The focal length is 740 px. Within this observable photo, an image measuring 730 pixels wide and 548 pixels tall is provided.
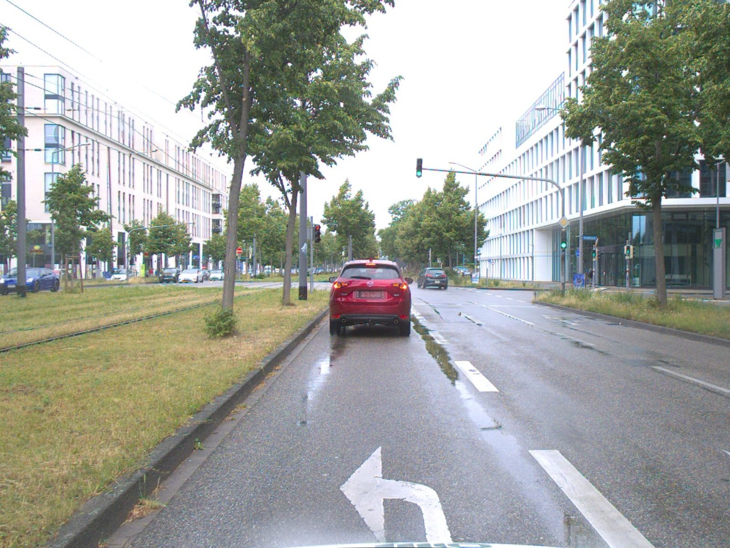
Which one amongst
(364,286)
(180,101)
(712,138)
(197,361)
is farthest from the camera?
(712,138)

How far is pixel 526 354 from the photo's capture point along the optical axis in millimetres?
13219

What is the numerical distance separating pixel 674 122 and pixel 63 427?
21.2 meters

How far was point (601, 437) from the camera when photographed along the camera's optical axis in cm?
666

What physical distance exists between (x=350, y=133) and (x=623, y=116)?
8392mm

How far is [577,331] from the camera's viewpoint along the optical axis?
18.1 meters

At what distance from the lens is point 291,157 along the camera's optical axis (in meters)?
22.7

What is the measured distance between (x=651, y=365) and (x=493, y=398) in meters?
4.56

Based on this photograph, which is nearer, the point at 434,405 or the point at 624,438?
the point at 624,438

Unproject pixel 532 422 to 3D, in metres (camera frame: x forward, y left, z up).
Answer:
(7.31, -1.67, -1.41)

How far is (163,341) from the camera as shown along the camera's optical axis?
1387cm

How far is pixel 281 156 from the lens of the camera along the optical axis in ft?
77.4

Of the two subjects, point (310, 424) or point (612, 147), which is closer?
point (310, 424)

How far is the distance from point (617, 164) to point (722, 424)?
1945 centimetres

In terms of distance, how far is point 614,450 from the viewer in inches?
243

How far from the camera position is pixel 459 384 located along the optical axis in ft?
32.3

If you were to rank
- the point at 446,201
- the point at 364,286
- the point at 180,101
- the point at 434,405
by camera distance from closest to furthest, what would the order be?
the point at 434,405
the point at 180,101
the point at 364,286
the point at 446,201

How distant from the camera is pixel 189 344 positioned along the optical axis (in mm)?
13310

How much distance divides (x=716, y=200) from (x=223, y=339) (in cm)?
5427

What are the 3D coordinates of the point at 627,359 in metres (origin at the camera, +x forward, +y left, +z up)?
(12.48, -4.49, -1.39)

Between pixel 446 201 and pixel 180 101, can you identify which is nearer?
pixel 180 101

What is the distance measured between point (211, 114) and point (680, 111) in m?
14.8

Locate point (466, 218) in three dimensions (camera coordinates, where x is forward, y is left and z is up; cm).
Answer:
(7818, -1087, 566)
